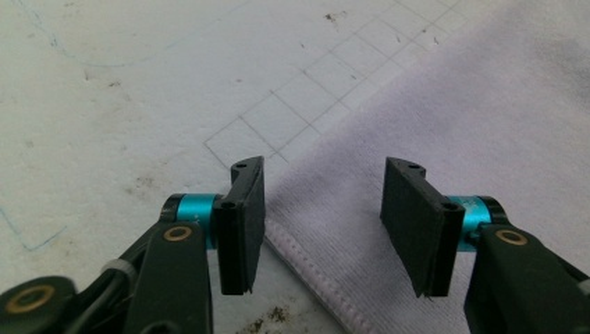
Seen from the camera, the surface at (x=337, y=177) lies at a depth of 10.5cm.
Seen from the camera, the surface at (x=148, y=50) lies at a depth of 14.9cm.
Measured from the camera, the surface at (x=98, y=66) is 14.3cm away.
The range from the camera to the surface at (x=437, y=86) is 14.6cm.
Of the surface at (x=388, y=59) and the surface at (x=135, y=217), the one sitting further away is the surface at (x=388, y=59).
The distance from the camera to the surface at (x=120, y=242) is 10.7cm.
